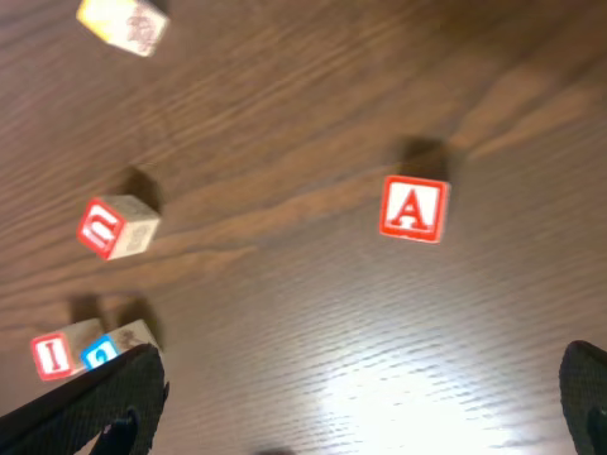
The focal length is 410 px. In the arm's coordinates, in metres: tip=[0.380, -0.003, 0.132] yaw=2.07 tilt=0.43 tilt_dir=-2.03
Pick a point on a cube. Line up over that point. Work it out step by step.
Cube: at (119, 221)
Spot straight below the gripper: (422, 268)
Error right in the picture ≈ -0.181 m
Error up in the picture ≈ 0.026 m
Picture right, in the arm's axes = (cos(yaw), sin(yaw)) = (cos(2.07), sin(2.07)) = (-0.479, 0.878)
Picture up, in the arm's axes = (-sin(yaw), cos(yaw)) = (-0.878, -0.479)
Move = error right · picture right + error up · picture up = -0.181 · (-0.479, 0.878) + 0.026 · (-0.878, -0.479) = (0.064, -0.171) m
New position = tip + move = (0.380, -0.003) + (0.064, -0.171) = (0.444, -0.174) m
Length of the move = √(0.064² + (-0.171)²) = 0.183 m
Lined up before the move (within 0.02 m)? 0.183 ≥ 0.02, so no
